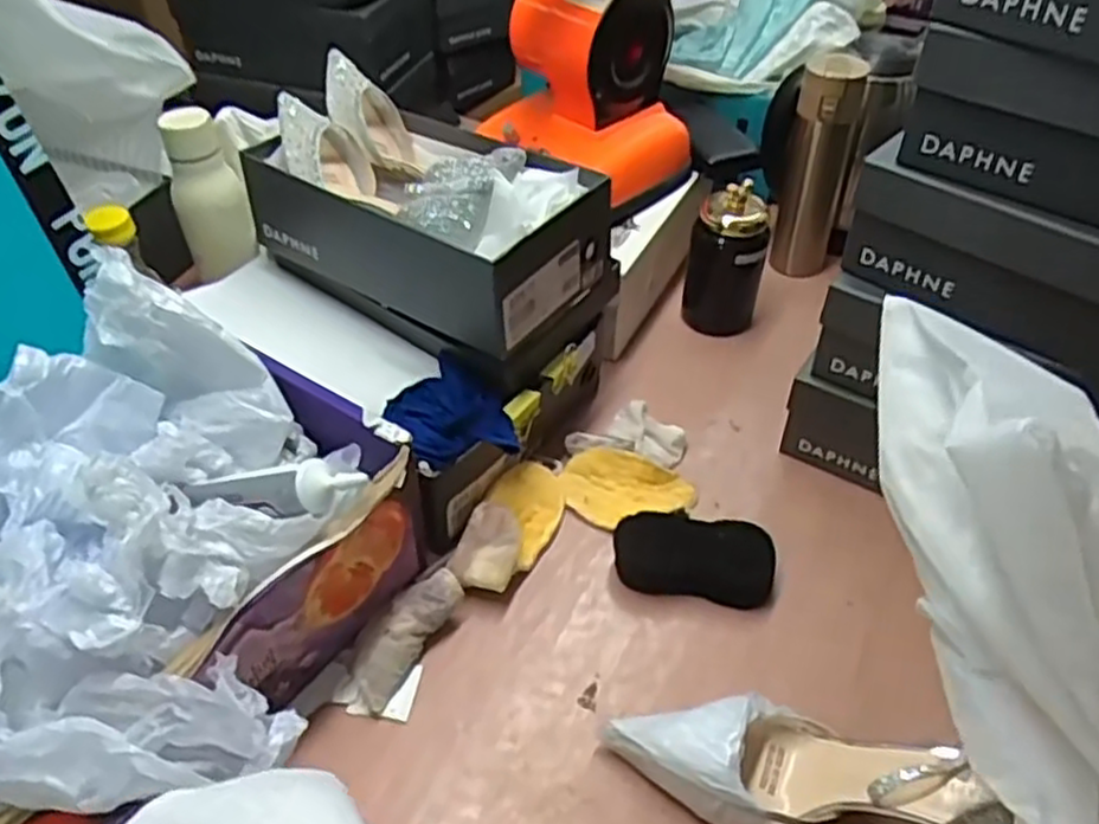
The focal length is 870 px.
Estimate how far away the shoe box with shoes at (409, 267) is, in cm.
77.0
